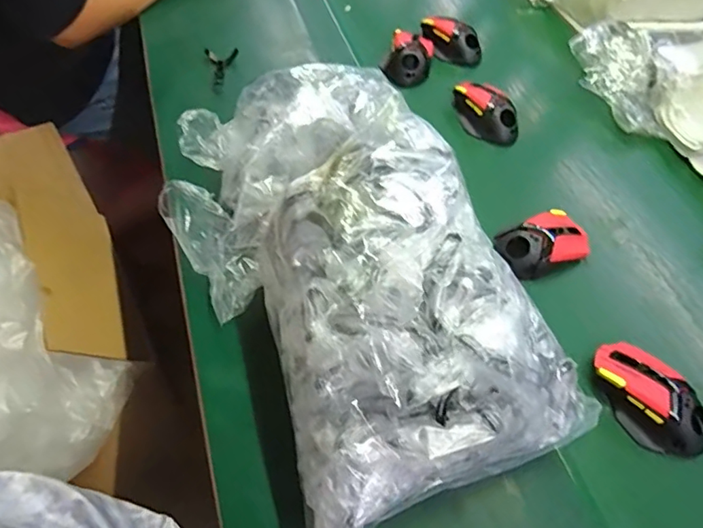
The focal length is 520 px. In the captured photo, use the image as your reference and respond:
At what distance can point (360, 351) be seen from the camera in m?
0.37

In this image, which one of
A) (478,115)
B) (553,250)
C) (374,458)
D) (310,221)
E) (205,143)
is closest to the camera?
(374,458)

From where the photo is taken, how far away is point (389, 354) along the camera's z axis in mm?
371

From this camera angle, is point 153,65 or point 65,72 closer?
point 153,65

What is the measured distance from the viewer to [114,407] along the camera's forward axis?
763 mm

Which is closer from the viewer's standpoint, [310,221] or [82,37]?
[310,221]

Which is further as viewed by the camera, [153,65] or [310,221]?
[153,65]

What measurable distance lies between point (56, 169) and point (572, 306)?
87.5 centimetres

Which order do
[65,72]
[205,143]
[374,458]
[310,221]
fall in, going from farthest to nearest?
[65,72], [205,143], [310,221], [374,458]

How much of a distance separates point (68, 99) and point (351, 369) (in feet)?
3.04

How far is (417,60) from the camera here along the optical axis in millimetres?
758

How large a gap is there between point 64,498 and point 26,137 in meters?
0.79

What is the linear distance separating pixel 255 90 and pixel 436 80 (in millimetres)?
336

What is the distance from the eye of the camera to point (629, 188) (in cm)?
74.7

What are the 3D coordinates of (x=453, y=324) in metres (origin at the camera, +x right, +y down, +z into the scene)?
(0.080, 0.047, 0.405)

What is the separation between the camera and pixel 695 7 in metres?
0.85

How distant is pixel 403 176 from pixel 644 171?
1.582 feet

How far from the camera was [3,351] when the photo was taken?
64.2cm

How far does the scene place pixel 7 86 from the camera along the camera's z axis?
3.131ft

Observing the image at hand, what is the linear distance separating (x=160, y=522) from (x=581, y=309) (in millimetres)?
459

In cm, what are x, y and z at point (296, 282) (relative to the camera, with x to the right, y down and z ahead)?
(-4.7, 1.5, 43.8)

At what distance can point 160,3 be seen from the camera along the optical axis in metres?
0.83

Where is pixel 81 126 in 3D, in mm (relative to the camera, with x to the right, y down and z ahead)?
(-522, -265, 1003)
